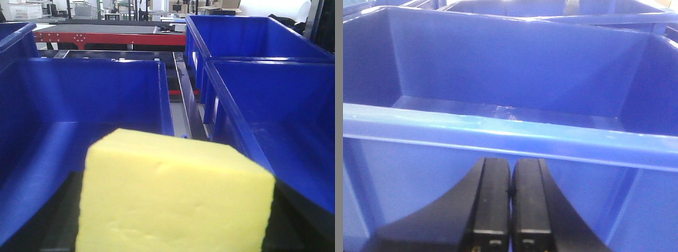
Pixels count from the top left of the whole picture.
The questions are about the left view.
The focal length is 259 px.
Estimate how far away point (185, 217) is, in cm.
8.0
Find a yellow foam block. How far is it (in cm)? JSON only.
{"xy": [176, 194], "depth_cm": 7.8}
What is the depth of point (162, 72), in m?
0.577
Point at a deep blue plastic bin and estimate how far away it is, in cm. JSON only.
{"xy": [104, 94], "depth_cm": 65.0}
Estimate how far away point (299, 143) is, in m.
0.625
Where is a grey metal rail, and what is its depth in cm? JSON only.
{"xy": [184, 100], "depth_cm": 80.8}
